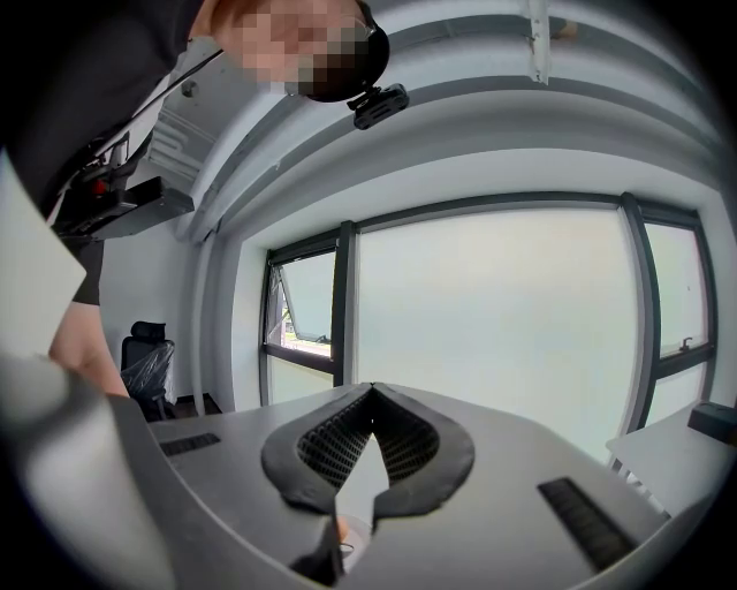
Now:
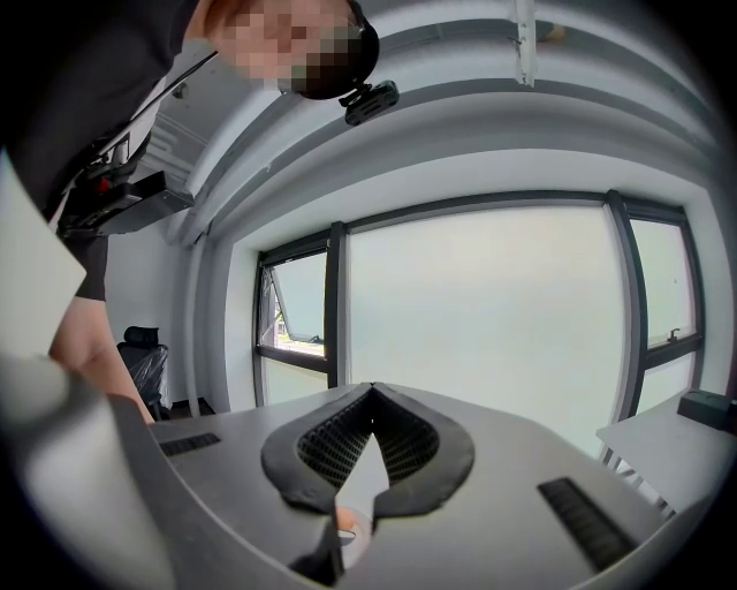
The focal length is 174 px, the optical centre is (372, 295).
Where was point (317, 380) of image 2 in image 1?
[322, 381]
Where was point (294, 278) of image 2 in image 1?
[302, 277]
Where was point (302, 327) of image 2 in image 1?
[309, 327]
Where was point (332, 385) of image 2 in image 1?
[337, 385]
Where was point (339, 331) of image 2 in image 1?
[346, 331]
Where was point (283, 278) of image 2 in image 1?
[292, 277]
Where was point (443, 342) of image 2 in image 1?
[453, 346]
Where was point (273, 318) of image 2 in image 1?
[280, 317]
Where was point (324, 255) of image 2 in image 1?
[333, 254]
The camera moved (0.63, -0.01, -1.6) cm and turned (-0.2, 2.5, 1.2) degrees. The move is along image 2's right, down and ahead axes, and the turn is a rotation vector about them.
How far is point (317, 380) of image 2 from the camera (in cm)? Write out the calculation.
Match in image 1: (322, 381)
Lens distortion: too large to triangulate
Depth ≈ 105.7 cm
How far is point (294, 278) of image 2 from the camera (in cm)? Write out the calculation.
Match in image 1: (302, 277)
Lens distortion: small
Corrected for the turn = (302, 277) rotated by (0.2, -2.5, -1.2) degrees = (293, 278)
Disparity in x = 293 − 294 = -1 px, too small to triangulate
Depth ≈ 138.7 cm
